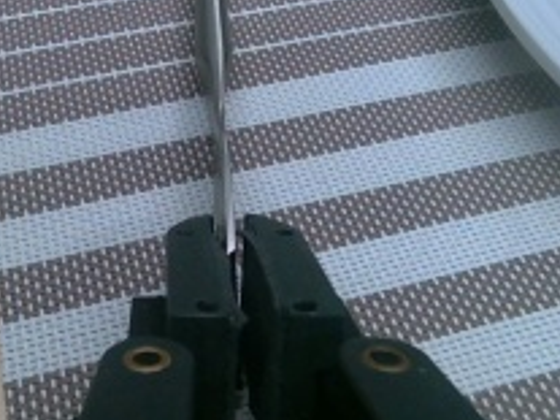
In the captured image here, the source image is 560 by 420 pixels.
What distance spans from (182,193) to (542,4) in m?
0.09

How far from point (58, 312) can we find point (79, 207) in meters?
0.02

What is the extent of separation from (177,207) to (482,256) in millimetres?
63

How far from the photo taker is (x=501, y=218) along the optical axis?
0.441 feet

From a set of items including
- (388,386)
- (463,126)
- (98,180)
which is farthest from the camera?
(463,126)

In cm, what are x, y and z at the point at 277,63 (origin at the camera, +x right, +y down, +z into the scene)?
(-0.1, -3.6, 14.8)

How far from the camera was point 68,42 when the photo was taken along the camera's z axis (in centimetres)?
14.1

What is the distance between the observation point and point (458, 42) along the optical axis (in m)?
0.16

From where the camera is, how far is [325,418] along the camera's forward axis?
0.245 ft

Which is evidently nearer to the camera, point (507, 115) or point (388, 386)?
point (388, 386)

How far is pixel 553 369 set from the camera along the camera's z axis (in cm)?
11.8

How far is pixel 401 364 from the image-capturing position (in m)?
0.07

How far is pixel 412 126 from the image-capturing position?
144 millimetres

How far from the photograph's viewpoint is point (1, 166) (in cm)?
12.0

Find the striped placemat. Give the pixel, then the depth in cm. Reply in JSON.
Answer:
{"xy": [407, 180], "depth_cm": 13.6}

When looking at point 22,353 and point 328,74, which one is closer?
point 22,353

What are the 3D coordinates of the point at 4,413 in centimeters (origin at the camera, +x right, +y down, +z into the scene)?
(-4.8, 3.6, 9.5)

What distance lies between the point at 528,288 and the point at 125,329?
8.0cm

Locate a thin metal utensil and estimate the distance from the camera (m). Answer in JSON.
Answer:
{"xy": [217, 82], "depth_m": 0.135}
